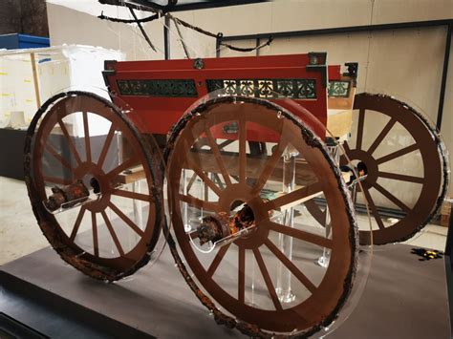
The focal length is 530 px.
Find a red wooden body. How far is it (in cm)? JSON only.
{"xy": [218, 69], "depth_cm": 227.0}
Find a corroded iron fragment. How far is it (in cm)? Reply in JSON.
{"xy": [225, 224], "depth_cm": 205.7}
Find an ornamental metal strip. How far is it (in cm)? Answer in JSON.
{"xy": [266, 88], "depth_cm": 219.2}
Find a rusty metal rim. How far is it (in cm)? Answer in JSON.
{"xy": [53, 224], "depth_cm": 279.9}
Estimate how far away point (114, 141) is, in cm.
253.6
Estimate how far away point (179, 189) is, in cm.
229.4
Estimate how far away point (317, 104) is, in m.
2.170
